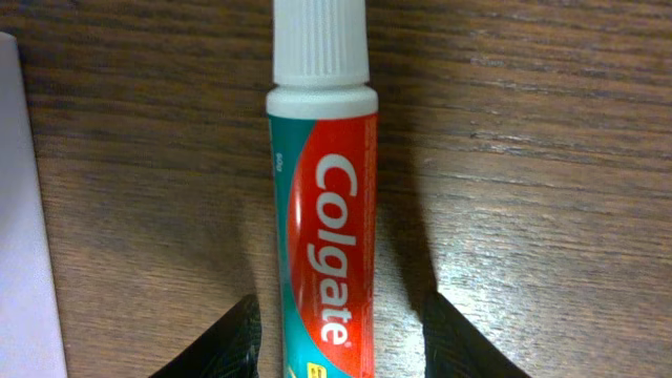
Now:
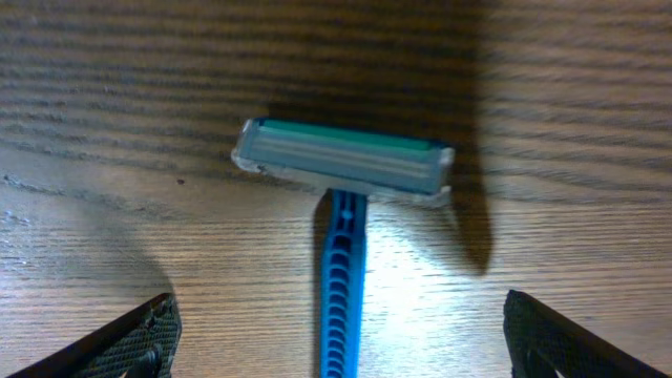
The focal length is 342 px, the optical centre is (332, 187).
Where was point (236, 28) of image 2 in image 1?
out of view
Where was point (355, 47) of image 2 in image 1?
out of view
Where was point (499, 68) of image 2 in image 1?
out of view
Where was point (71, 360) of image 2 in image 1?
on the gripper
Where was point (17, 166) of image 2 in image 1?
out of view
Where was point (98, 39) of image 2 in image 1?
out of view
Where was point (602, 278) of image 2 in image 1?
out of view
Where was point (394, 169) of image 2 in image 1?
out of view
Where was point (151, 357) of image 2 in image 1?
on the gripper
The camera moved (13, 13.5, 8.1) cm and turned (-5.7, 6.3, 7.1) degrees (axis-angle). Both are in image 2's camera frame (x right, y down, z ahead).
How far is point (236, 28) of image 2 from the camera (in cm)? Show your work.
In image 1: out of view, so can't triangulate
Depth by eye ≈ 6.9 cm
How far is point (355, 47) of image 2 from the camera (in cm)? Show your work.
In image 1: out of view, so can't triangulate
Depth by eye ≈ 7.3 cm
